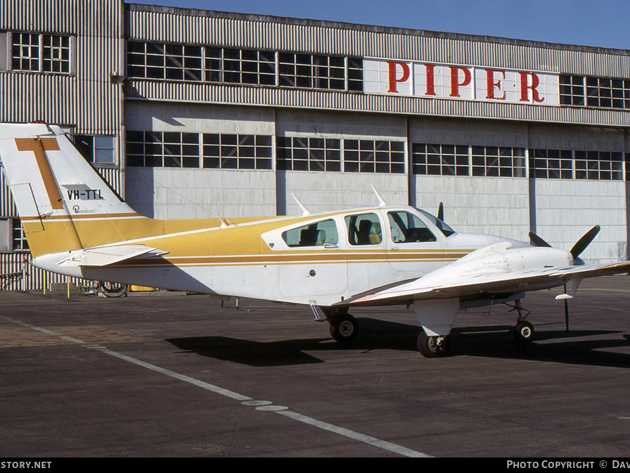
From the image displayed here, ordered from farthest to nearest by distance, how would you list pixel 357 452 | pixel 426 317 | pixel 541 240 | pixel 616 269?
pixel 541 240 → pixel 426 317 → pixel 616 269 → pixel 357 452

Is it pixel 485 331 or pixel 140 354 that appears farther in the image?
pixel 485 331

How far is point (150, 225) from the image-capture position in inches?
481

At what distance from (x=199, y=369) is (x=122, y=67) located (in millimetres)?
28961

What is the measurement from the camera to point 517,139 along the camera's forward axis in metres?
43.7

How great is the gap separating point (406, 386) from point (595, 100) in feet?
138

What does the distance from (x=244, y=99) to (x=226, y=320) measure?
849 inches

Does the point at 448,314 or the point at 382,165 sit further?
the point at 382,165

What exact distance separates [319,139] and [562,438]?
34.1 meters

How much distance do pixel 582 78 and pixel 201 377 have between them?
4236 centimetres

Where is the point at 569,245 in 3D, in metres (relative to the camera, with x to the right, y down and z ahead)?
(16.87, 0.58, 43.40)

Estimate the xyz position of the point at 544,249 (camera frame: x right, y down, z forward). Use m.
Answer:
(4.23, 0.24, 12.09)

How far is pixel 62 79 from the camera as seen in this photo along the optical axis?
116 ft

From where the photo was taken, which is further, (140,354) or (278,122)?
(278,122)

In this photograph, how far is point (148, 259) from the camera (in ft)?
37.4

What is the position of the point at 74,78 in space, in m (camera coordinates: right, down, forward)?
(-12.87, -8.44, 35.57)

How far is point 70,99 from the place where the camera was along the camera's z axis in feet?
116

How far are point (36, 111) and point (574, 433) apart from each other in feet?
112

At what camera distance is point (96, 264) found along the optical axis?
1078 cm

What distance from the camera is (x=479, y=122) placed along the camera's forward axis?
42864 mm

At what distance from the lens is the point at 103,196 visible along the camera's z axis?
12249 millimetres

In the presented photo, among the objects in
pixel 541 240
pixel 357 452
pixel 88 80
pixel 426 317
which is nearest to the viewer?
pixel 357 452

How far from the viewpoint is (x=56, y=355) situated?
1221cm
